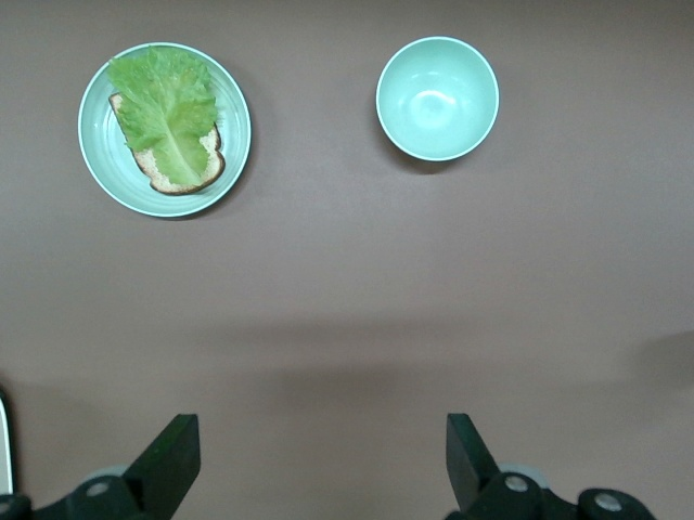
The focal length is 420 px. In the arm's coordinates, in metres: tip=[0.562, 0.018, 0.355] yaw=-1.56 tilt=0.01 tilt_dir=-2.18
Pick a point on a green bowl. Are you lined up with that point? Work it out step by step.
Green bowl: pixel (437, 92)
Spot straight below the gripper: (339, 286)
Error right in the image ≈ 0.123 m
Error up in the image ≈ 0.233 m
Image right, in the arm's axes = (cos(yaw), sin(yaw)) = (cos(-1.56), sin(-1.56)) = (0.011, -1.000)
Image up, in the arm's axes = (-sin(yaw), cos(yaw)) = (1.000, 0.011)
Move = error right · image right + error up · image up = 0.123 · (0.011, -1.000) + 0.233 · (1.000, 0.011) = (0.234, -0.120) m
Target = tip + move = (0.562, 0.018) + (0.234, -0.120) = (0.796, -0.102) m
Distance to move = √(0.234² + (-0.120)²) = 0.263 m
Lined up (within 0.02 m)? 0.263 ≥ 0.02, so no
